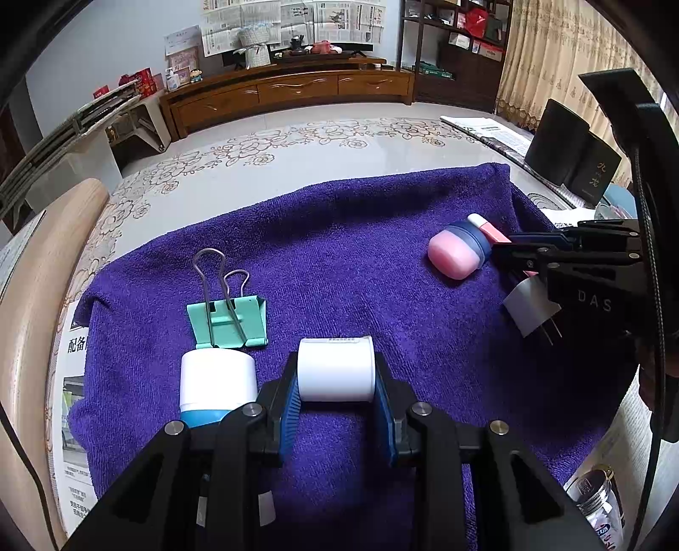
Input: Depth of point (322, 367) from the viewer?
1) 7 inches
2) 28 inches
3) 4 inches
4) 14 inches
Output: 3
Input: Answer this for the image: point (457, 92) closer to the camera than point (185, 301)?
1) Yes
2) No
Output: 2
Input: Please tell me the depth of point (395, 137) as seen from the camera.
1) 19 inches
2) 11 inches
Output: 2
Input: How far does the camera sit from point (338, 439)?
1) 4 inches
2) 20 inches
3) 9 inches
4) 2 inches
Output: 1
